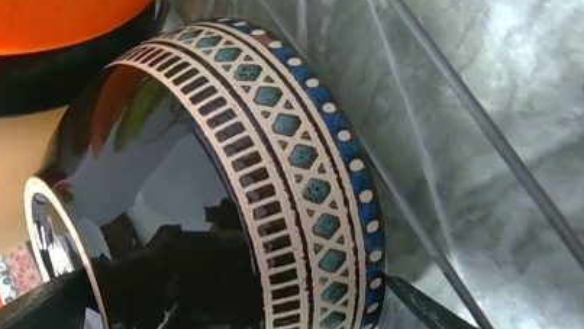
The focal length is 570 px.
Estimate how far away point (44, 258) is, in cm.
16.4
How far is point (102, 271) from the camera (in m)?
0.131
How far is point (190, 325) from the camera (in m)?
0.130
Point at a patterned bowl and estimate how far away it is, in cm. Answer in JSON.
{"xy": [206, 189], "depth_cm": 12.4}
